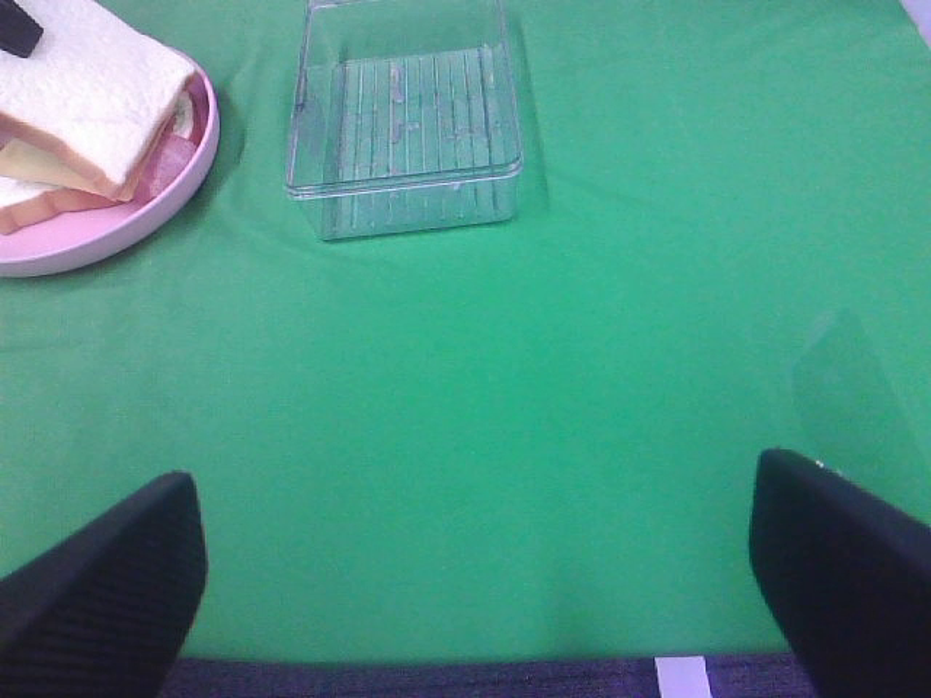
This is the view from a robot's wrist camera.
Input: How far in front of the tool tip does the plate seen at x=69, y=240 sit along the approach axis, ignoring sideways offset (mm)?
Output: 341 mm
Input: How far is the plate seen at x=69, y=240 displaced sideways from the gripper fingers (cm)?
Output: 23.6 cm left
